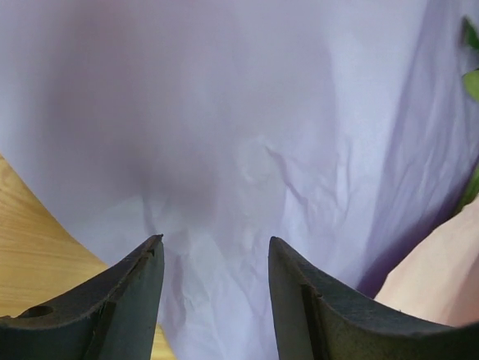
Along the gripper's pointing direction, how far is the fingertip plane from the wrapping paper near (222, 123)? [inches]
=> 2.6 in.
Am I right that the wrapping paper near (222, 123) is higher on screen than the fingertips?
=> Yes.
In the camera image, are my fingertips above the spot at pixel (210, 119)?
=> No.
